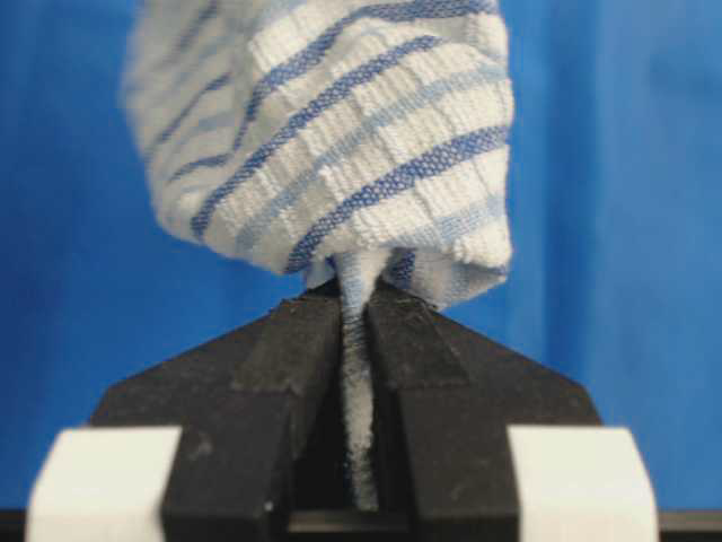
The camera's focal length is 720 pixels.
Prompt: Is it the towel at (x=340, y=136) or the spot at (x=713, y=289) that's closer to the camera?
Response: towel at (x=340, y=136)

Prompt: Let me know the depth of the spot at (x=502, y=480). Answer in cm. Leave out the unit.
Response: 7.5

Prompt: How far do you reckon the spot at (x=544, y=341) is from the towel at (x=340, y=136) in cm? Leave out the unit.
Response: 27.5

